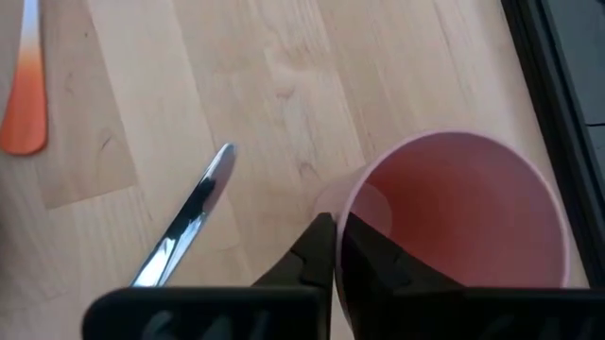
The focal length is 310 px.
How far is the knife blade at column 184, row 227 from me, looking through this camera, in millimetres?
The knife blade at column 184, row 227 sits about 180 mm away.
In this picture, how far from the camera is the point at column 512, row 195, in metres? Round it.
Roughly 0.11 m from the viewpoint.
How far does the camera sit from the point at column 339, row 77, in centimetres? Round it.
It's 22 cm away.
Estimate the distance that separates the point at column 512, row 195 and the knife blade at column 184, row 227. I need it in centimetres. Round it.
Around 16 cm.
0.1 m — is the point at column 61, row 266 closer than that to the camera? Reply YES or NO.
NO
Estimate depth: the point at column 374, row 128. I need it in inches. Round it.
About 9 in from the camera.
